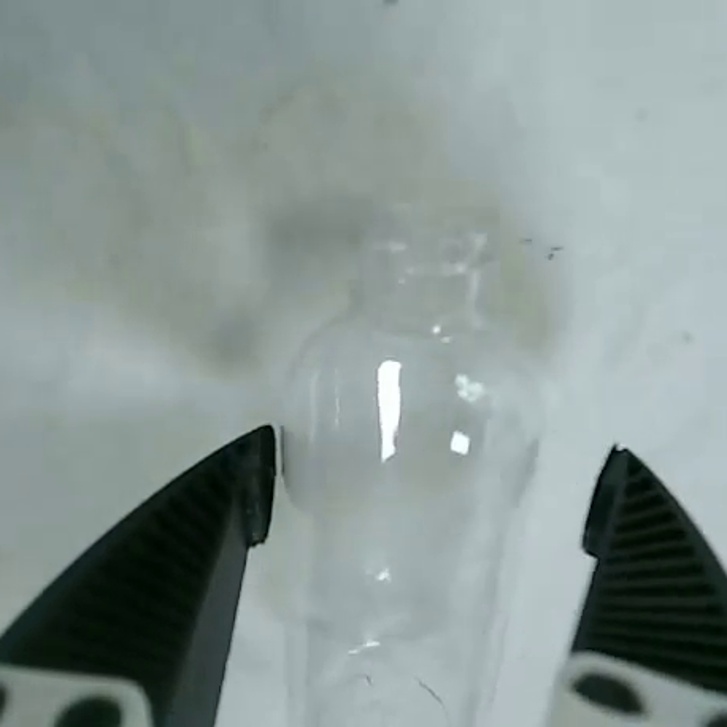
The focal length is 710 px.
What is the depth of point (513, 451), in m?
0.139
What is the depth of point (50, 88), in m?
0.116
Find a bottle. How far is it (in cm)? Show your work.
Position in the image: (411, 416)
Edge pixels: (288, 490), (523, 490)
Size in the image = 523 − 288 = 235 px
Actual size ≈ 4.7 cm
Depth = focal length × actual size ÷ size in the image = 710 × 4.7 ÷ 235 = 14.2 cm
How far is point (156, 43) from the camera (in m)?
0.113
